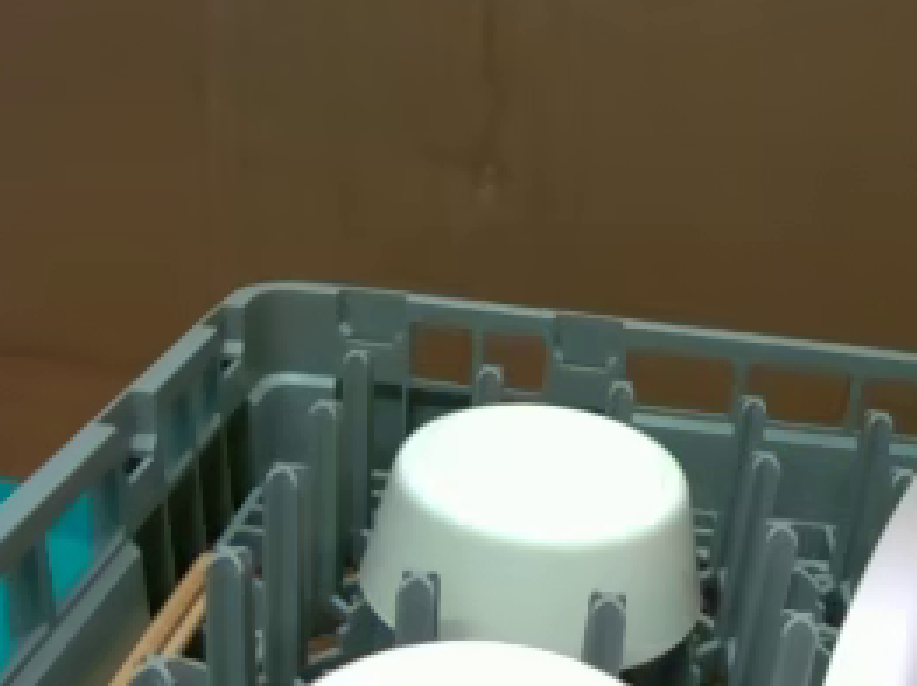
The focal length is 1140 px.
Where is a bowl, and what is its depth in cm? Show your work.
Position in the image: (537, 495)
Endpoints: (383, 501), (694, 553)
Apparent size = √((694 - 383)² + (553 - 501)²) = 315 px
Physical size ≈ 10.1 cm
Distance = focal length × physical size / apparent size = 1140 × 10.1 / 315 = 36.6 cm
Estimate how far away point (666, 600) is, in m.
0.363
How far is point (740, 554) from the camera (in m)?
0.414
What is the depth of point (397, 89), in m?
0.563
